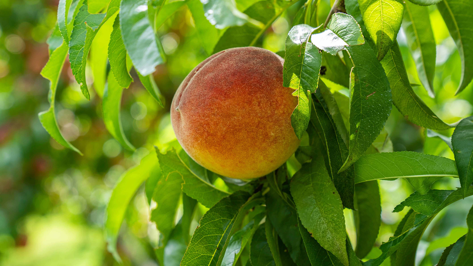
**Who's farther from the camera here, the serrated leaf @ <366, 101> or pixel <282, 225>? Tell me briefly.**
Measured from the camera, the farther of the serrated leaf @ <366, 101> and pixel <282, 225> is pixel <282, 225>.

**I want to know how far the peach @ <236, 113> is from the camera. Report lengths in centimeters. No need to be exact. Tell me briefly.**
From the lens, the peach @ <236, 113> is about 25 cm away.

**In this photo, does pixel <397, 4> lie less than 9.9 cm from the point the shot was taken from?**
No.

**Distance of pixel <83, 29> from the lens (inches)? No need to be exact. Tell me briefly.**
Pixel <83, 29> lies at roughly 10 in from the camera.

